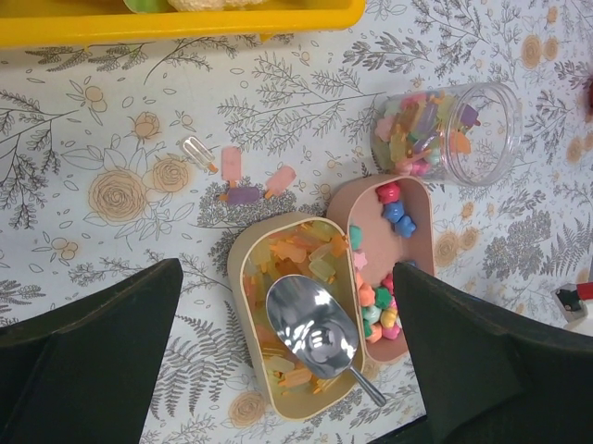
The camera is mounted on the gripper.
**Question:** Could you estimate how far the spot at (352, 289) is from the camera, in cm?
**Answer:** It's roughly 33 centimetres from the lens.

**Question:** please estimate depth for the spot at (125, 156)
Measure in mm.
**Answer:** I'd estimate 263 millimetres.

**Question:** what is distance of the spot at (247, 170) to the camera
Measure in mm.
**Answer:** The spot at (247, 170) sits about 307 millimetres away.

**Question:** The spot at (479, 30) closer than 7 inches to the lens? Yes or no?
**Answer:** no

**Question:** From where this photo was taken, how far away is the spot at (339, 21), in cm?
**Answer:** That's 25 centimetres.

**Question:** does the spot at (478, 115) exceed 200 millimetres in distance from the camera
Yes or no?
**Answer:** yes

